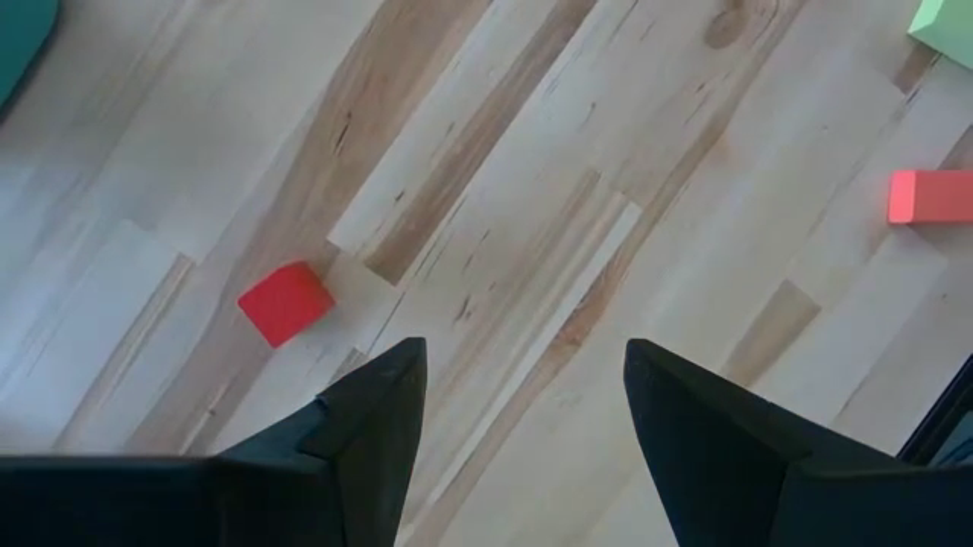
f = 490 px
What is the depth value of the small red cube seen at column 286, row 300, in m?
0.227 m

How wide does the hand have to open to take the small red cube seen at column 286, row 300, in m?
0.039 m

